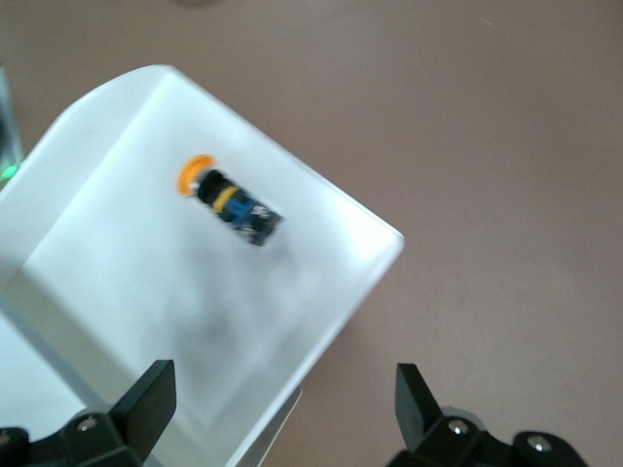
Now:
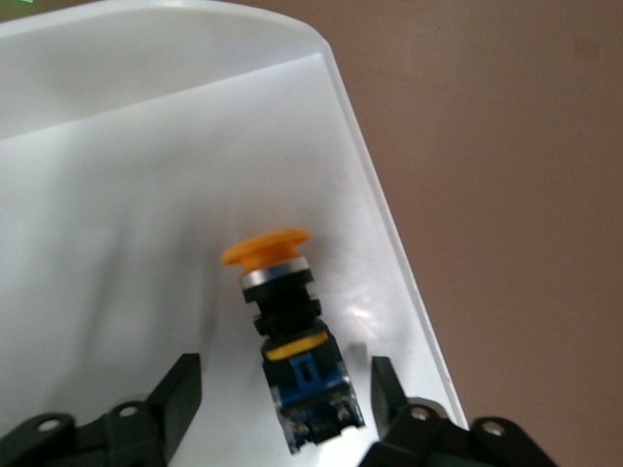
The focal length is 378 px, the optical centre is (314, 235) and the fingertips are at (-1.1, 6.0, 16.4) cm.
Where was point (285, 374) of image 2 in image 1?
[228, 213]
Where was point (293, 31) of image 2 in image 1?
[146, 74]
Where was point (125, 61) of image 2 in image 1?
[80, 143]
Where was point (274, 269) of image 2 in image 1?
[198, 175]
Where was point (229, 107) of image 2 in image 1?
[144, 131]
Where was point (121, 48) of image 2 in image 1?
[73, 138]
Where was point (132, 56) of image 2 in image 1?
[81, 139]
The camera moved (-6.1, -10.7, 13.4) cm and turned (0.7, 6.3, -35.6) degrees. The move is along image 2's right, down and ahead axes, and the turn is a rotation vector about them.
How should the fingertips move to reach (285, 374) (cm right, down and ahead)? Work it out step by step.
Match in image 1: (228, 213)
Lens distortion: small
Without the rotation = (228, 213) rotated by (-0.7, -6.3, 35.6) degrees = (215, 157)
Disparity in y = 157 − 374 = -217 px
Pixels from centre = 157 − 235 = -78 px
Depth = (focal length × move down − pixels from centre × move ahead) / disparity = (378 × (-10.7) − (-78) × 13.4) / (-217) = (-4044.6 − (-1045.2)) / (-217) = -2999.4 / (-217) = 13.8 cm
Right of the camera = (x − centre x) × depth / focal length = (285 − 314) × 13.8 / 378 = -1.1 cm
Down from the camera = (y − centre y) × depth / focal length = (374 − 235) × 13.8 / 378 = 5.1 cm
From the fingertips = (right, down, depth) − fingertips = (-1.1, 5.1, 13.8) − (-1.1, 6.0, 16.4) = (0.0, -0.9, -2.6) cm
Would the fingertips close on that exact spot? maybe
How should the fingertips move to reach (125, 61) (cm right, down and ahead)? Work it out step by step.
Match in image 1: (80, 143)
Lens distortion: small
Without the rotation = (80, 143) rotated by (-0.7, -6.3, 35.6) degrees = (128, 3)
Disparity in y = 3 − 61 = -58 px
Pixels from centre = 3 − 235 = -232 px
Depth = (focal length × move down − pixels from centre × move ahead) / disparity = (378 × (-10.7) − (-232) × 13.4) / (-58) = (-4044.6 − (-3108.8)) / (-58) = -935.8 / (-58) = 16.1 cm
Right of the camera = (x − centre x) × depth / focal length = (125 − 314) × 16.1 / 378 = -8.1 cm
Down from the camera = (y − centre y) × depth / focal length = (61 − 235) × 16.1 / 378 = -7.4 cm
From the fingertips = (right, down, depth) − fingertips = (-8.1, -7.4, 16.1) − (-1.1, 6.0, 16.4) = (-7.0, -13.4, -0.3) cm
Would the fingertips close on that exact spot? no
